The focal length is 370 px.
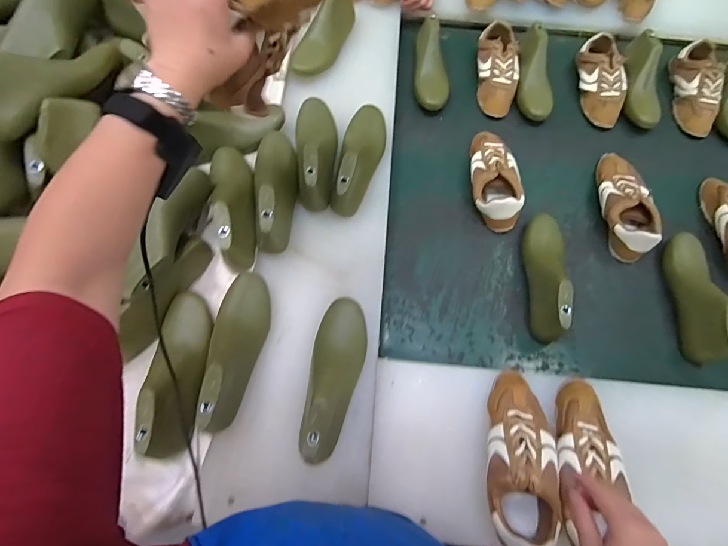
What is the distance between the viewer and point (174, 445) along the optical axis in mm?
497

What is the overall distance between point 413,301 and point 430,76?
516 millimetres

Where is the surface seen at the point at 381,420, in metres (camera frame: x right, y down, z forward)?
(0.027, 0.228, 0.568)

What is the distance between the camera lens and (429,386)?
1.904 feet

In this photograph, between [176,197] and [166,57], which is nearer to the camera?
[166,57]

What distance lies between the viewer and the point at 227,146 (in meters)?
0.69

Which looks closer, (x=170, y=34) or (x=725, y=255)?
(x=170, y=34)

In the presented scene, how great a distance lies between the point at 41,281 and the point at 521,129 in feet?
2.89

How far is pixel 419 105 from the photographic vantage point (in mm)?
822

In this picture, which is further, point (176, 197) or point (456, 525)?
point (176, 197)

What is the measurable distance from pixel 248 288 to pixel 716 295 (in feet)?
2.56

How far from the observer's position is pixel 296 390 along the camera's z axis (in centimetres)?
58.4

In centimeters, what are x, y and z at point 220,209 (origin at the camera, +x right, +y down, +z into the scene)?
(-22.5, -10.0, 57.9)

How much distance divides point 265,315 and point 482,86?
702 mm

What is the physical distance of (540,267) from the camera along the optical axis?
65.0 cm

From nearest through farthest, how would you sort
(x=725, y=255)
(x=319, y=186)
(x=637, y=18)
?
(x=319, y=186) < (x=725, y=255) < (x=637, y=18)

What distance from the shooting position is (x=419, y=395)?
57.8cm

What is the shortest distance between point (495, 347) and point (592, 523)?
1.029 feet

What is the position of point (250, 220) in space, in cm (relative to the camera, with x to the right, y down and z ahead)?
(-19.4, -9.0, 63.1)

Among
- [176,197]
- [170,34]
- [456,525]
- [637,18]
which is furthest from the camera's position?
[637,18]

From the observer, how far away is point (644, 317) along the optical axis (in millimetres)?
685

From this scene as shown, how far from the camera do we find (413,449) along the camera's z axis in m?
0.56

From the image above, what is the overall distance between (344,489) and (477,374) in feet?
0.86
